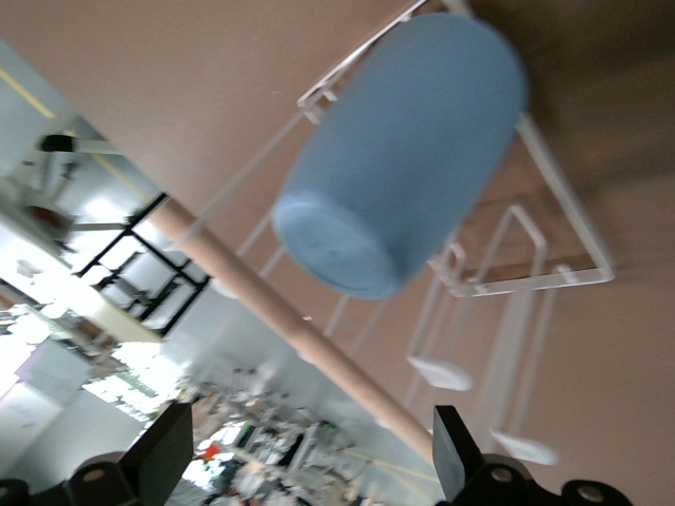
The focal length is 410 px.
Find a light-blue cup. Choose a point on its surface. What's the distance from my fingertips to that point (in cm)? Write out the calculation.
Where the fingertips would meet: pixel (315, 412), depth ≈ 16.4 cm
Light-blue cup: pixel (406, 152), depth ≈ 15.6 cm
Ahead = object depth - fingertip depth = 15.6 - 16.4 = -0.8 cm
Right of the fingertips ≈ 3.5 cm
Down from the fingertips ≈ -10.2 cm
Straight-line distance = √(ahead² + right² + down²) = √((-0.8)² + 3.5² + (-10.2)²) = 10.8 cm
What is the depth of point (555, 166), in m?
0.247
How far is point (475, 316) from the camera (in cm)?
41.0
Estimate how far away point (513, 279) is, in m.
0.338
